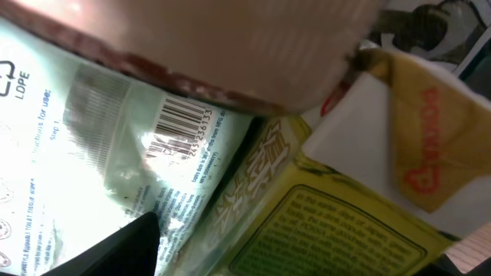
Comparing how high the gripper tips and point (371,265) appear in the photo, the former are higher.
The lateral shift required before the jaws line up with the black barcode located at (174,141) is 0.021m left.
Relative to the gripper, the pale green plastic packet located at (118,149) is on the left.
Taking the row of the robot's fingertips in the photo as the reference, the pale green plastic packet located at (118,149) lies above it.
